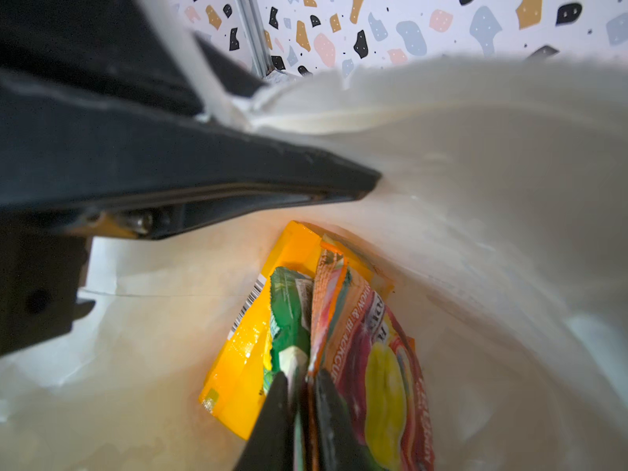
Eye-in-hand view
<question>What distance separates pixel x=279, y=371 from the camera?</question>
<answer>9.3cm.</answer>
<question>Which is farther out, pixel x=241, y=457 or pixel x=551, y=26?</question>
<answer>Pixel x=551, y=26.</answer>
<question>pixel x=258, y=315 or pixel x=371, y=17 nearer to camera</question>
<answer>Pixel x=258, y=315.</answer>
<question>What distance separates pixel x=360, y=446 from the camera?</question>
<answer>6.4cm.</answer>
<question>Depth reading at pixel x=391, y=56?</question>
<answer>47.2cm.</answer>
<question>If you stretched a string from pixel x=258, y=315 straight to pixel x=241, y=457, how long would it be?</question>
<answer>11.8cm.</answer>
